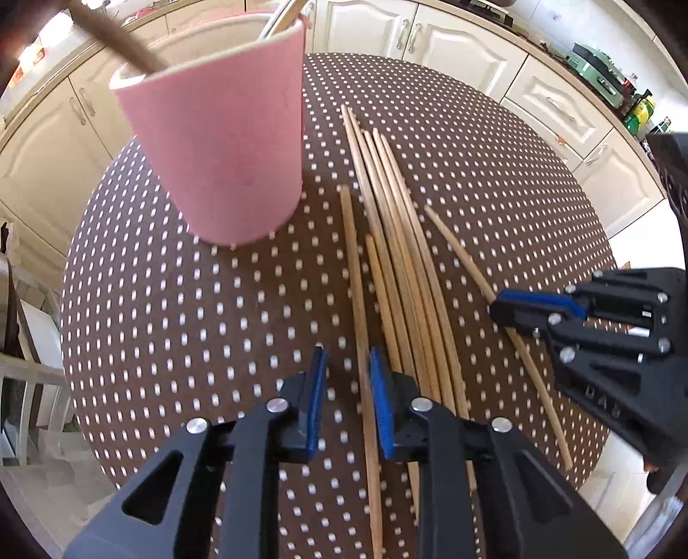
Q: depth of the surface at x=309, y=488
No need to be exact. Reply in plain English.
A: About 100 mm.
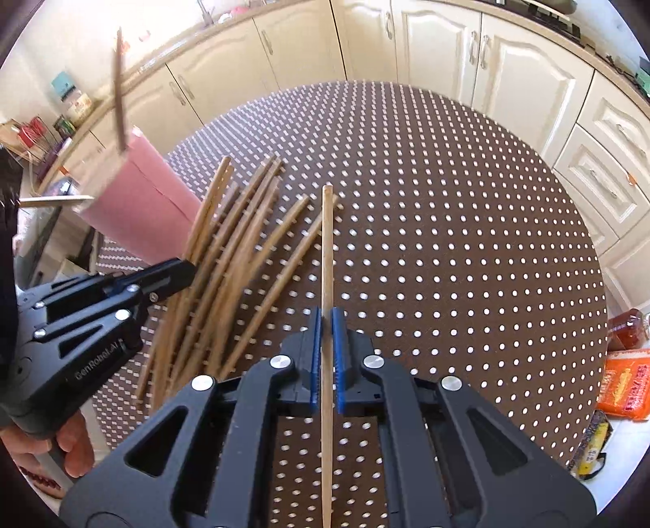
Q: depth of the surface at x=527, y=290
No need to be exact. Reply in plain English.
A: About 127 mm.
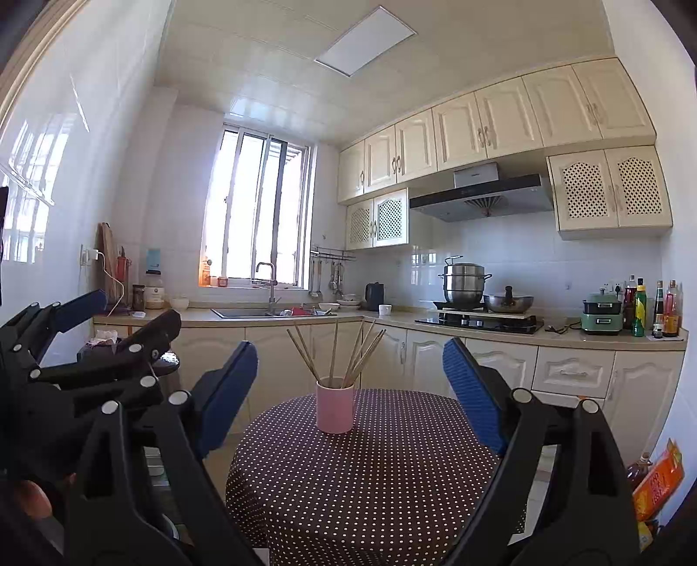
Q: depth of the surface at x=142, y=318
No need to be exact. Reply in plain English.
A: About 1026 mm.
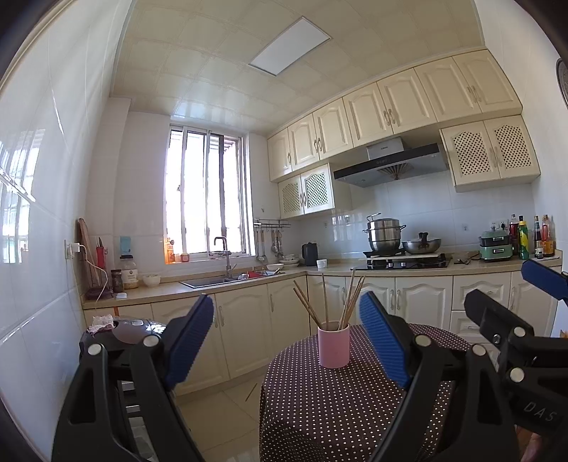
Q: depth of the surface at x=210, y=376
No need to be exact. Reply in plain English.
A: About 1193 mm.
